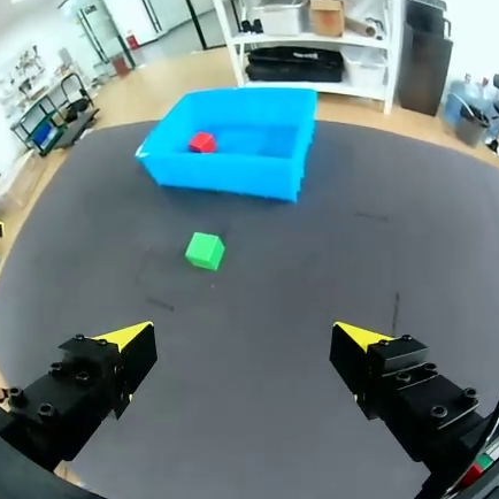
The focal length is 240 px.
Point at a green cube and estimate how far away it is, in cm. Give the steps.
Location: (205, 251)
Edges: (188, 245), (223, 256)
Apparent span = √((223 − 188)² + (256 − 245)²) = 37 px
Actual span ≈ 4.1 cm
Depth = focal length × actual span / apparent span = 240 × 4.1 / 37 = 26.6 cm
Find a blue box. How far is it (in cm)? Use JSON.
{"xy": [224, 179], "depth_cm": 29.7}
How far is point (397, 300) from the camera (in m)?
0.216
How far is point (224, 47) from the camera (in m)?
2.471
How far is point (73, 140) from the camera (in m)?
1.913
